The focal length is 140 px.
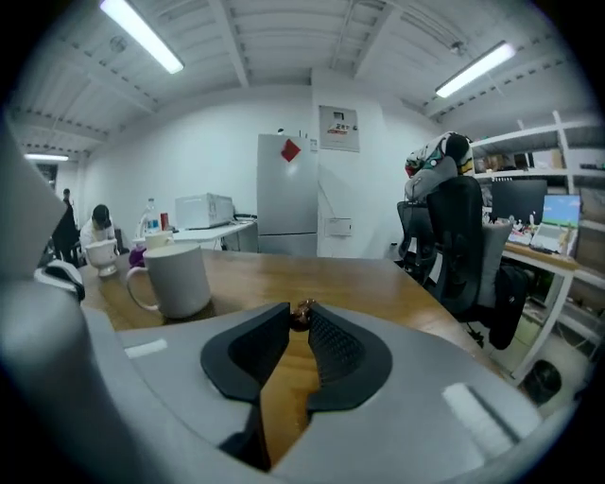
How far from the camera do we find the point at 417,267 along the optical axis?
1.32 metres

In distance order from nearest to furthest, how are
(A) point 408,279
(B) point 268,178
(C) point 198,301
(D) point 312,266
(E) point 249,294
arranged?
(C) point 198,301
(E) point 249,294
(A) point 408,279
(D) point 312,266
(B) point 268,178

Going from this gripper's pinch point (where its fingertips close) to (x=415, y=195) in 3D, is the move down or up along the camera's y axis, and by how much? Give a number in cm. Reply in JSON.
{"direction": "up", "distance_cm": 24.7}

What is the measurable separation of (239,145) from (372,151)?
162.7 cm

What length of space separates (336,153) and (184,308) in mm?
1762

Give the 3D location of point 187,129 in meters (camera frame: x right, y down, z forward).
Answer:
(-1.627, -1.534, 1.393)

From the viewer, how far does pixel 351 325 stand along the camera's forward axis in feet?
0.23

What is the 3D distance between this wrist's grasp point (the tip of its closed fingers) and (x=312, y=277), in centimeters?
18.4

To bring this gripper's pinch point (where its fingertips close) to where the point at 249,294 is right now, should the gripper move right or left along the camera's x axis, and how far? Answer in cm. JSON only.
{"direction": "left", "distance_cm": 8.1}

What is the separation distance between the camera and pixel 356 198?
1545 millimetres

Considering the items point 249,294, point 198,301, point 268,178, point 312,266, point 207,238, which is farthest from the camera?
point 268,178

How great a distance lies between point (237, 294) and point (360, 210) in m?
1.62

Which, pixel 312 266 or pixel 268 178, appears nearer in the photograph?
pixel 312 266

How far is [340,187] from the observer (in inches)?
59.84

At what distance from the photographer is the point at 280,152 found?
1.05 metres

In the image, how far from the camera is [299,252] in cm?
125.2

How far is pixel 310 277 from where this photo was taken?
0.29m

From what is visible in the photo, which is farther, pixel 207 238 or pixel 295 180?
pixel 295 180

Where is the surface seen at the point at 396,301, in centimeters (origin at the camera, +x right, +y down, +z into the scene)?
(15.1, 10.1, 19.4)

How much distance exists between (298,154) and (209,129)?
4.796 feet

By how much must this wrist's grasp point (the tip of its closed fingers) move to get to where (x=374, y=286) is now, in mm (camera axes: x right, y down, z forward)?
(141, 38, 134)

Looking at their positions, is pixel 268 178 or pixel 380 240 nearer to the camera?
pixel 268 178

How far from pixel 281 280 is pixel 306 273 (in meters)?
0.06

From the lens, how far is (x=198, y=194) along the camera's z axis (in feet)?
5.17

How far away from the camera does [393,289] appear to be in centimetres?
22.7

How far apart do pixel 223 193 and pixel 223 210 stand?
616 mm

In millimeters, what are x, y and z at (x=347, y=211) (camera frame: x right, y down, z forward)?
(509, -305, 1563)
